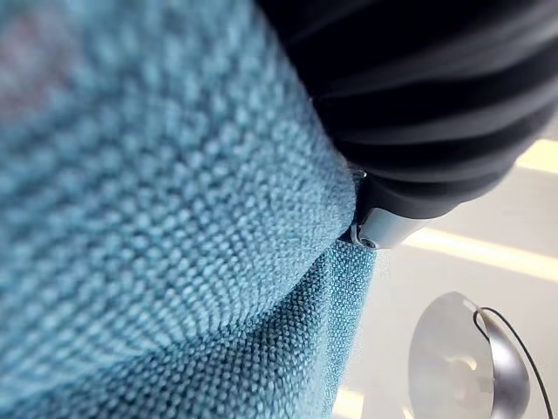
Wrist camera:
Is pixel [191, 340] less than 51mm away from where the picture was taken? no
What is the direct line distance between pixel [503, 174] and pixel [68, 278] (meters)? 0.097m
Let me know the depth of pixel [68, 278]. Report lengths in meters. 0.043m
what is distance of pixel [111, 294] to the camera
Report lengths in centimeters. 4.6cm
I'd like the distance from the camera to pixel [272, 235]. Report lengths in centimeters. 6.9cm
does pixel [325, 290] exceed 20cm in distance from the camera no
